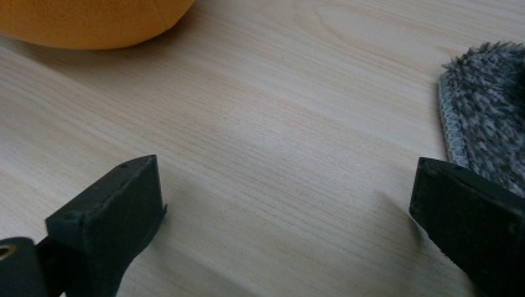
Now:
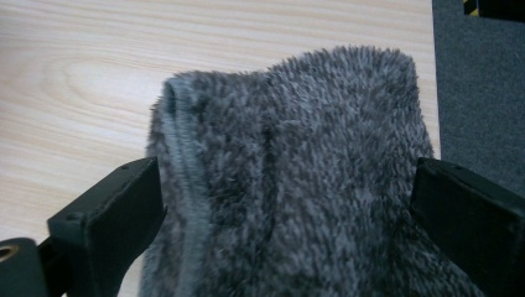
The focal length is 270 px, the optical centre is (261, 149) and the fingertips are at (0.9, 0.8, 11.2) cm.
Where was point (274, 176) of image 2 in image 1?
out of view
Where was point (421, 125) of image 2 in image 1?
out of view
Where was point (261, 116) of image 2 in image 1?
out of view
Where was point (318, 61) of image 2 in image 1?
out of view
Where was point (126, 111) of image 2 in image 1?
[386, 59]
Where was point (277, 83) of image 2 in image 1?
out of view
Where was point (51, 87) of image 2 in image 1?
[305, 22]
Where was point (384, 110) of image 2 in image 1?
out of view
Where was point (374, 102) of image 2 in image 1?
out of view
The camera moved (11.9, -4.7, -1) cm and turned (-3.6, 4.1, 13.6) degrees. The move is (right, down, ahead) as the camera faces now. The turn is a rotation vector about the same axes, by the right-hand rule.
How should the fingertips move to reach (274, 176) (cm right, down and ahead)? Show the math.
In image 1: out of view, so can't triangulate
Depth ≈ 9.6 cm
Right of the camera = (x − centre x) × depth ÷ focal length = (274 − 261) × 9.6 ÷ 270 = 0.5 cm
Down from the camera = (y − centre y) × depth ÷ focal length = (176 − 149) × 9.6 ÷ 270 = 1.0 cm
From the fingertips = (right, down, depth) − fingertips = (0.5, 1.0, 9.6) − (0.9, 0.8, 11.2) = (-0.4, 0.2, -1.6) cm
Is that point where the fingertips would close? yes
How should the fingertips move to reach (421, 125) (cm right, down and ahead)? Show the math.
In image 1: out of view, so can't triangulate
Depth ≈ 11.2 cm
Right of the camera = (x − centre x) × depth ÷ focal length = (421 − 261) × 11.2 ÷ 270 = 6.6 cm
Down from the camera = (y − centre y) × depth ÷ focal length = (125 − 149) × 11.2 ÷ 270 = -1.0 cm
From the fingertips = (right, down, depth) − fingertips = (6.6, -1.0, 11.2) − (0.9, 0.8, 11.2) = (5.7, -1.8, 0.0) cm
Is that point where the fingertips would close? no
